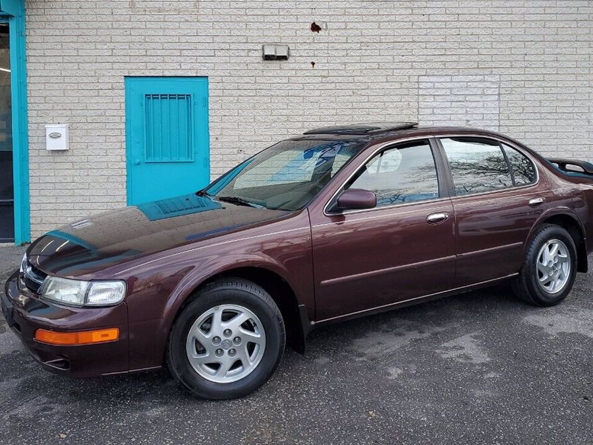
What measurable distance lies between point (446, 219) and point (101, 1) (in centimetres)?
589

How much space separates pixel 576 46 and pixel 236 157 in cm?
475

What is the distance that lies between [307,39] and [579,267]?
15.1 feet

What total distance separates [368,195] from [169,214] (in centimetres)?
132

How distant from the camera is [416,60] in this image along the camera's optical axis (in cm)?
874

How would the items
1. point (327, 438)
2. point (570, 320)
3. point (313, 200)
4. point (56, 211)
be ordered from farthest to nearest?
1. point (56, 211)
2. point (570, 320)
3. point (313, 200)
4. point (327, 438)

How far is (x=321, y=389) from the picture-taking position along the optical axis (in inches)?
155

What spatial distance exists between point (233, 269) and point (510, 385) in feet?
5.89

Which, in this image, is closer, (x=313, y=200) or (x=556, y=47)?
(x=313, y=200)

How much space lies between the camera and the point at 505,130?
29.0 ft

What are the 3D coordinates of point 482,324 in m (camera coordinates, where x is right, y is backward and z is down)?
(1.44, -5.12, 0.79)

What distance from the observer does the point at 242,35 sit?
8577mm

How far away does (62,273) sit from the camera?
360cm

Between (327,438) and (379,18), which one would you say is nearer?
(327,438)

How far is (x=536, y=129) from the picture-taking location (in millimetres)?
8854

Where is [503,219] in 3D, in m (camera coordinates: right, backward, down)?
(1.58, -5.05, -0.03)

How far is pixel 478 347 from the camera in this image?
15.1 ft

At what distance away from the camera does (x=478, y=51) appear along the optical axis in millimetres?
8744

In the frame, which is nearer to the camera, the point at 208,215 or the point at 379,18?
the point at 208,215

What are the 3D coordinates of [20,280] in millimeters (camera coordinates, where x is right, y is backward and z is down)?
(-1684, -4066, 354)

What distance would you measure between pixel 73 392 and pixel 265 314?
1252 mm

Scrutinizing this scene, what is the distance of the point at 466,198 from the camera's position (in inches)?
193

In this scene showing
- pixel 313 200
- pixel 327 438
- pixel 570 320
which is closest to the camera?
pixel 327 438
